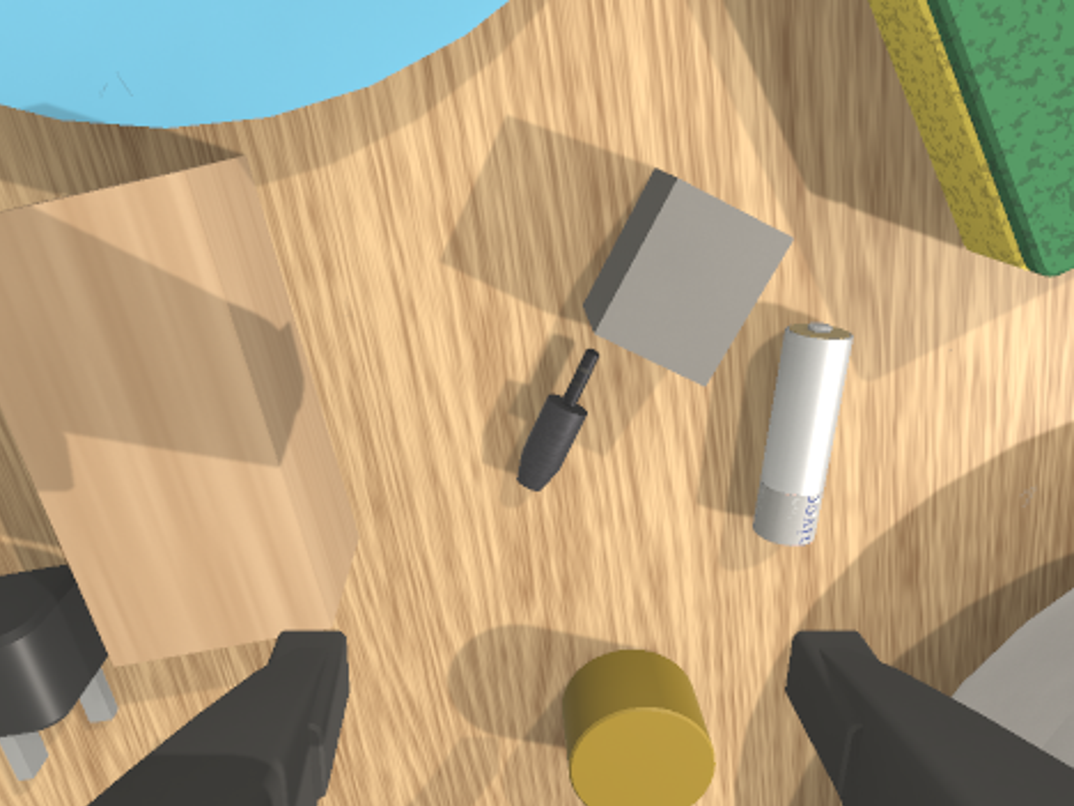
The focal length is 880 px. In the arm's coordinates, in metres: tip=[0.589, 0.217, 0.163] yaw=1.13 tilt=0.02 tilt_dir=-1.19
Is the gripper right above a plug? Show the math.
Plug: at (556, 430)
Spot straight below the gripper: (544, 473)
Error right in the picture: about 0.003 m
Error up in the picture: about 0.010 m
Picture right, in the arm's axes = (cos(yaw), sin(yaw)) = (cos(1.13), sin(1.13)) = (0.427, 0.904)
Picture up, in the arm's axes = (-sin(yaw), cos(yaw)) = (-0.904, 0.427)
Move = error right * picture right + error up * picture up = 0.003 * (0.427, 0.904) + 0.010 * (-0.904, 0.427) = (-0.008, 0.007) m
Target = tip + move = (0.589, 0.217) + (-0.008, 0.007) = (0.581, 0.224) m
Distance to move = sqrt((-0.008)^2 + 0.007^2) = 0.011 m
Lined up (within 0.02 m)? 0.011 < 0.02, so yes
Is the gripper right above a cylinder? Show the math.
Cylinder: at (636, 738)
Spot straight below the gripper: (544, 473)
Error right in the picture: about 0.024 m
Error up in the picture: about -0.063 m
Picture right, in the arm's axes = (cos(yaw), sin(yaw)) = (cos(1.13), sin(1.13)) = (0.427, 0.904)
Picture up, in the arm's axes = (-sin(yaw), cos(yaw)) = (-0.904, 0.427)
Move = error right * picture right + error up * picture up = 0.024 * (0.427, 0.904) + (-0.063) * (-0.904, 0.427) = (0.067, -0.005) m
Target = tip + move = (0.589, 0.217) + (0.067, -0.005) = (0.656, 0.212) m
Distance to move = sqrt(0.067^2 + (-0.005)^2) = 0.067 m
Lined up (within 0.02 m)? 0.067 >= 0.02, so no
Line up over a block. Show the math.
Block: at (682, 276)
Spot straight below the gripper: (544, 473)
Error right in the picture: about 0.026 m
Error up in the picture: about 0.049 m
Picture right, in the arm's axes = (cos(yaw), sin(yaw)) = (cos(1.13), sin(1.13)) = (0.427, 0.904)
Picture up, in the arm's axes = (-sin(yaw), cos(yaw)) = (-0.904, 0.427)
Move = error right * picture right + error up * picture up = 0.026 * (0.427, 0.904) + 0.049 * (-0.904, 0.427) = (-0.033, 0.044) m
Target = tip + move = (0.589, 0.217) + (-0.033, 0.044) = (0.556, 0.261) m
Distance to move = sqrt((-0.033)^2 + 0.044^2) = 0.055 m
Lined up before moving (within 0.02 m)? 0.055 >= 0.02, so no
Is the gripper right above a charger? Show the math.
Charger: at (3, 664)
Spot straight below the gripper: (544, 473)
Error right in the picture: about -0.119 m
Error up in the picture: about -0.036 m
Picture right, in the arm's axes = (cos(yaw), sin(yaw)) = (cos(1.13), sin(1.13)) = (0.427, 0.904)
Picture up, in the arm's axes = (-sin(yaw), cos(yaw)) = (-0.904, 0.427)
Move = error right * picture right + error up * picture up = -0.119 * (0.427, 0.904) + (-0.036) * (-0.904, 0.427) = (-0.018, -0.123) m
Target = tip + move = (0.589, 0.217) + (-0.018, -0.123) = (0.571, 0.094) m
Distance to move = sqrt((-0.018)^2 + (-0.123)^2) = 0.124 m
Lined up (within 0.02 m)? 0.124 >= 0.02, so no
